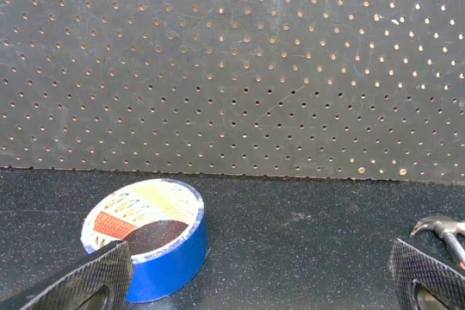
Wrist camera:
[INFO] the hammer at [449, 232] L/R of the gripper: right
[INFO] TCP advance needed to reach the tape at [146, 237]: 12 centimetres
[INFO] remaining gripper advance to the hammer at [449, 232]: 13 centimetres
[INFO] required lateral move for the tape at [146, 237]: left
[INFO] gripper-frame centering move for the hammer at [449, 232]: right: 18 centimetres and down: 11 centimetres
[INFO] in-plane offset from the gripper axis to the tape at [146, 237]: left: 11 centimetres and down: 12 centimetres
